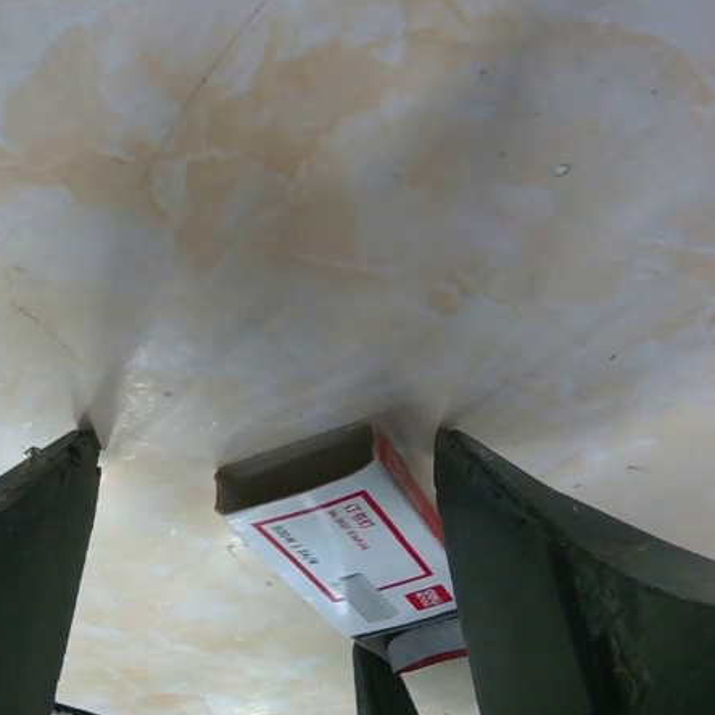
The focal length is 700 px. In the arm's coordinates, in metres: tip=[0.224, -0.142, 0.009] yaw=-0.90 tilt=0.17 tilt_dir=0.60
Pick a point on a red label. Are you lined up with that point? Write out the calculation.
Red label: pixel (429, 598)
Where the gripper would land: (262, 441)
Error right in the image ≈ 0.042 m
Error up in the image ≈ -0.049 m
Image right, in the arm's axes = (cos(yaw), sin(yaw)) = (cos(-0.90), sin(-0.90)) = (0.622, -0.783)
Image up, in the arm's axes = (-sin(yaw), cos(yaw)) = (0.783, 0.622)
Move = error right × image right + error up × image up = 0.042 × (0.622, -0.783) + (-0.049) × (0.783, 0.622) = (-0.012, -0.063) m
Target = tip + move = (0.224, -0.142) + (-0.012, -0.063) = (0.212, -0.205) m
Length of the move = √((-0.012)² + (-0.063)²) = 0.064 m
Lined up (within 0.02 m)? 0.064 ≥ 0.02, so no
